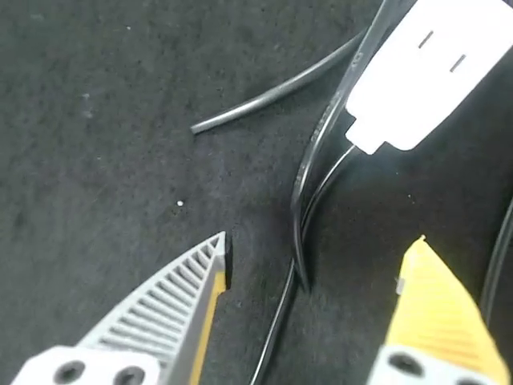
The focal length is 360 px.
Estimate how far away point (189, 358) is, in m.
0.085
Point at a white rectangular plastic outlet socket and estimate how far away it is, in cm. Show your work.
Location: (425, 73)
Endpoints: (389, 37), (460, 101)
Size in pixels = √((460 - 389)² + (101 - 37)²) = 96 px
Physical size ≈ 3.0 cm
Depth = focal length × physical size / size in pixels = 360 × 3.0 / 96 = 11.2 cm
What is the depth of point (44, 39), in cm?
15.2
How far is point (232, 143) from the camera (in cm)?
14.6
